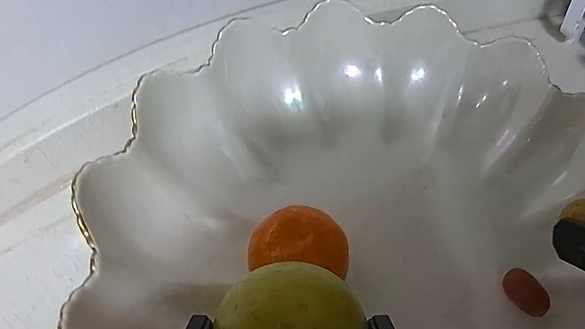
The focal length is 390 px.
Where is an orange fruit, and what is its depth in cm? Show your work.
Pixel: (297, 236)
Edge pixels: (250, 236), (348, 244)
Span in pixels = √((348 - 250)² + (244 - 236)²) = 98 px
True span ≈ 4.3 cm
Depth = focal length × true span / span in pixels = 390 × 4.3 / 98 = 17.1 cm
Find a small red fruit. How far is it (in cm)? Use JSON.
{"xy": [525, 292], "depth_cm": 16.7}
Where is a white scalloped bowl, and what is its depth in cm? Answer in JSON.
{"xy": [358, 96], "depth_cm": 22.8}
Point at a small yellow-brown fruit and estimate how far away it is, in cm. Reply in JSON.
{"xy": [582, 211], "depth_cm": 13.7}
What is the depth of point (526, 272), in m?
0.171
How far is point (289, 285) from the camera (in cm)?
10.1
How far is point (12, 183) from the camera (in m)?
0.217
